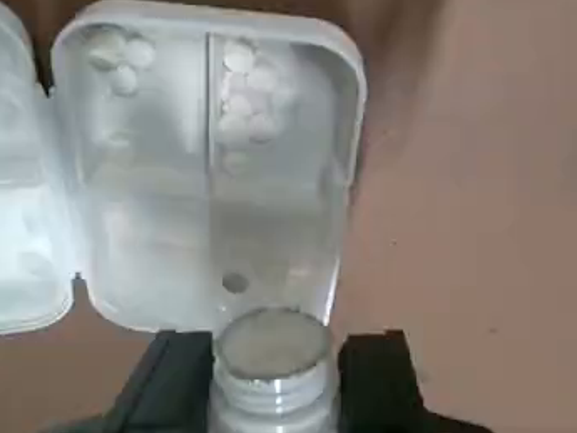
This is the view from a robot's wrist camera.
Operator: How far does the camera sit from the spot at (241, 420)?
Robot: 4.9 in.
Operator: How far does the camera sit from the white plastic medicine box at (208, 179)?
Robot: 6.9 in.
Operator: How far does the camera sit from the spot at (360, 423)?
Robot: 4.4 in.
